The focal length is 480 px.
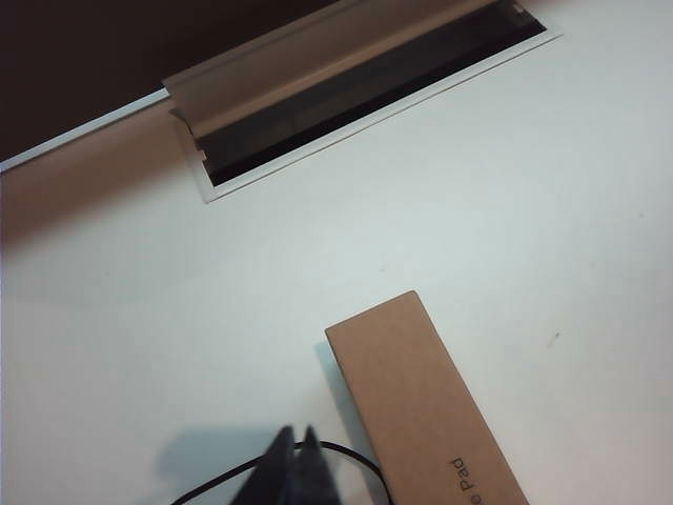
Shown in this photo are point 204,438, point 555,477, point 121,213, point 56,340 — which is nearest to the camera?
point 555,477

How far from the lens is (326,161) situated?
0.46 meters

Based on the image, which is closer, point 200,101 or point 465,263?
point 465,263

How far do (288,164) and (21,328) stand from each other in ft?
0.92

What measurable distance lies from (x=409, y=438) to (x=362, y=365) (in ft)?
0.17

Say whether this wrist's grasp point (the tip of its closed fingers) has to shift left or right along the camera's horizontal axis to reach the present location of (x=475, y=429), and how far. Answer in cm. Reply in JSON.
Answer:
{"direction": "right", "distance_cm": 8.3}

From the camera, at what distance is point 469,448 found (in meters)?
0.27

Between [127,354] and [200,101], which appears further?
[200,101]

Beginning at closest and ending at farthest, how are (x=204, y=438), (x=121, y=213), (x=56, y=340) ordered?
(x=204, y=438), (x=56, y=340), (x=121, y=213)

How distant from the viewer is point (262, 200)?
450 millimetres

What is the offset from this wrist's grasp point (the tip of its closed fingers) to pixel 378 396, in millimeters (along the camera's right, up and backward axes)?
(29, -48, -194)

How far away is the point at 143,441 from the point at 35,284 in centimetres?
19.2

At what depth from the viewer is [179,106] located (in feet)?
1.60

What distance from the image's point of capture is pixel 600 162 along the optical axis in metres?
0.42

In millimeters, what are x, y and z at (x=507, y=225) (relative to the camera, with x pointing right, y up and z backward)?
(136, 24, -402)

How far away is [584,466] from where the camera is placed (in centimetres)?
31.5

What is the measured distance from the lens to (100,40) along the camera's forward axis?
0.45 metres

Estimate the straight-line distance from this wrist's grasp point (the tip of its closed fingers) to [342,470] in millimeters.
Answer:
264

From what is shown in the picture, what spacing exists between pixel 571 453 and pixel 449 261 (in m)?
0.16

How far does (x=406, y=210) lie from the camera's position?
1.387 ft

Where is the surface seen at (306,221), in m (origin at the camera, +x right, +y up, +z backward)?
(-0.035, 0.029, -0.433)

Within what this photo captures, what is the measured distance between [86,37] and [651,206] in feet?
1.70

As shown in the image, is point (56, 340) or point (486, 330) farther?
point (56, 340)

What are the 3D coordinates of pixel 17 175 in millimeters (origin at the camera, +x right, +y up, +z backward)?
(-350, 84, -511)

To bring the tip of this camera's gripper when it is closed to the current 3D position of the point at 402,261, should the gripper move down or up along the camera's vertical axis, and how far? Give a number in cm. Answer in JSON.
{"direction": "up", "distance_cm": 3.1}

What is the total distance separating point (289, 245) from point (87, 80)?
0.27m

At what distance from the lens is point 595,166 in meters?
0.42
